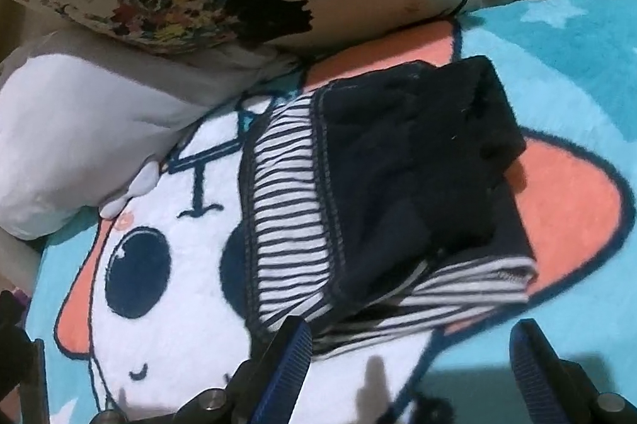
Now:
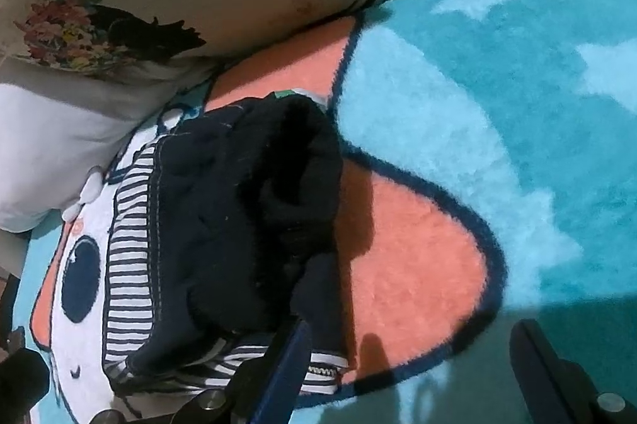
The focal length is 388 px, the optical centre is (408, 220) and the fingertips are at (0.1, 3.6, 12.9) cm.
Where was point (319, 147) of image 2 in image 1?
[493, 99]
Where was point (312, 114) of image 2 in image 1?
[490, 72]
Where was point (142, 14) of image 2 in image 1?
out of view
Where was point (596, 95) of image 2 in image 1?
out of view
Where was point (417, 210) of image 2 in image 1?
[556, 156]
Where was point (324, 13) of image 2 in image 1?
[421, 16]
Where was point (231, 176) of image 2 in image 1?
[434, 112]
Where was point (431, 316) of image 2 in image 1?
[591, 227]
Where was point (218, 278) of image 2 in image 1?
[439, 193]
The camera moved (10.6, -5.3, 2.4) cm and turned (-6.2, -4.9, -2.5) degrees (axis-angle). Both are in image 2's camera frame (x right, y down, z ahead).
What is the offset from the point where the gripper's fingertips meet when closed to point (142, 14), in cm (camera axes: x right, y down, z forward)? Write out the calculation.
Match in image 1: out of view, so can't triangulate
Estimated depth ≈ 18.0 cm
Right of the camera ≈ -17.3 cm
Down from the camera ≈ -13.4 cm
Offset = (right, down, depth) − fingertips = (-17.3, -13.4, 18.0) − (0.1, 3.6, 12.9) = (-17.4, -17.0, 5.1) cm
If I closed now, would that point be between the fingertips? no
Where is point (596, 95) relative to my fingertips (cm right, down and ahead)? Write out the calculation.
Match in image 1: out of view, so can't triangulate
Estimated depth ≈ 17.1 cm
Right of the camera ≈ 9.4 cm
Down from the camera ≈ -6.3 cm
Offset = (right, down, depth) − fingertips = (9.4, -6.3, 17.1) − (0.1, 3.6, 12.9) = (9.3, -9.9, 4.2) cm
If I closed now, would that point be between the fingertips? no
